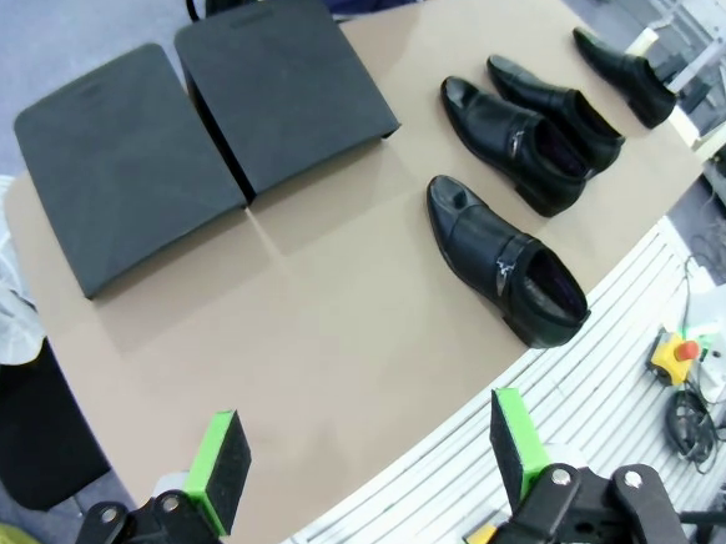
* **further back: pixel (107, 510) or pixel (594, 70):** pixel (594, 70)
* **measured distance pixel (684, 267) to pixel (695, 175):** 0.214 meters
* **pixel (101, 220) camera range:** 0.441 meters
